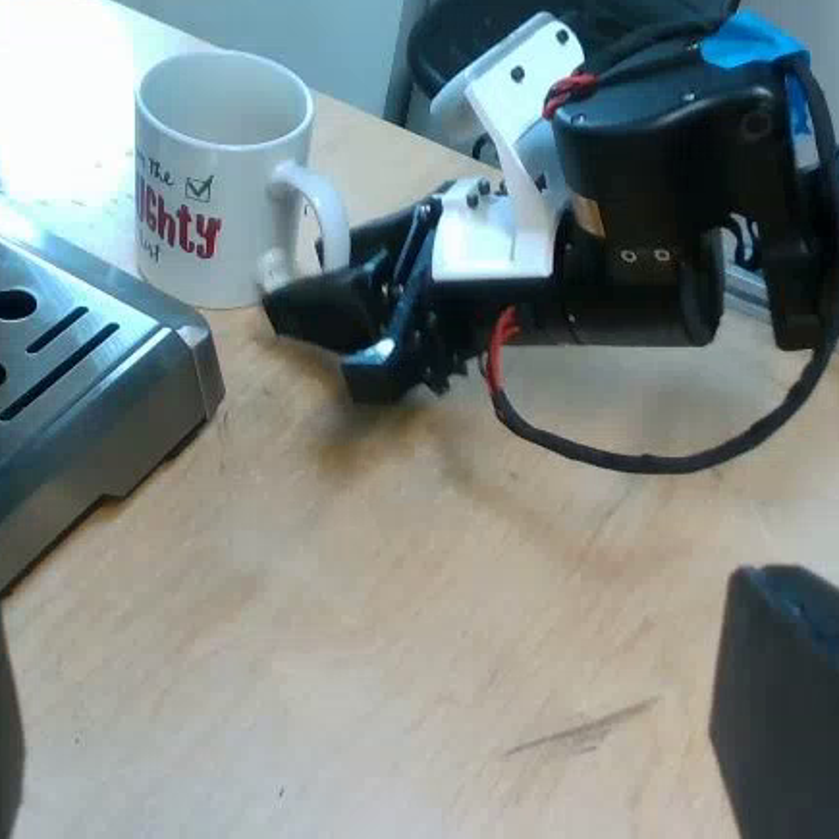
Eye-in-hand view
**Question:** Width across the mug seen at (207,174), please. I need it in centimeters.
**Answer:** 8.7 centimeters

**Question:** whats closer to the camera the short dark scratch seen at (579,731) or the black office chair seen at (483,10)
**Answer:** the short dark scratch

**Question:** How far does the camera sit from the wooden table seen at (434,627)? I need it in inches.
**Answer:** 17.8 inches

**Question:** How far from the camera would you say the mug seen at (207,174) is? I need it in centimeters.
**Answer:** 50.7 centimeters

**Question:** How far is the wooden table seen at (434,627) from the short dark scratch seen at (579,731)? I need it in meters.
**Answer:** 0.065 meters

